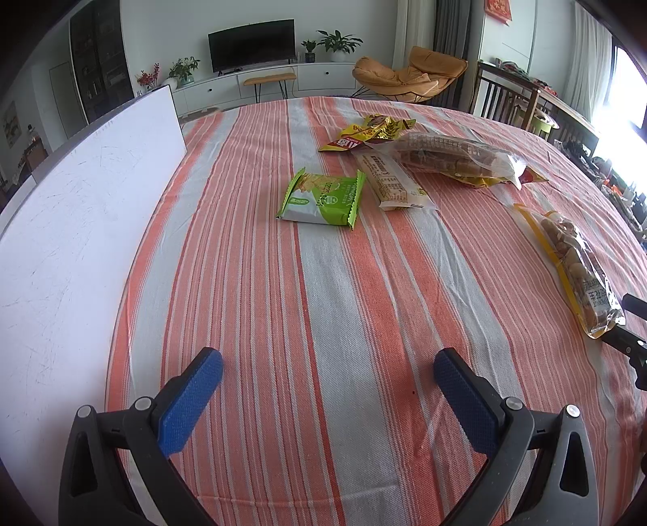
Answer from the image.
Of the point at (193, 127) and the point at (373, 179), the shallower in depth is the point at (373, 179).
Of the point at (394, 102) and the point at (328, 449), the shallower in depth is the point at (328, 449).
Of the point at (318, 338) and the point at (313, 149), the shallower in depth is the point at (318, 338).
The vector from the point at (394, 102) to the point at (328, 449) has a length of 50.3 centimeters.
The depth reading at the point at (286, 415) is 9.5 centimeters.
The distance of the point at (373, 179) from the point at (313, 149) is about 9.0 centimeters.
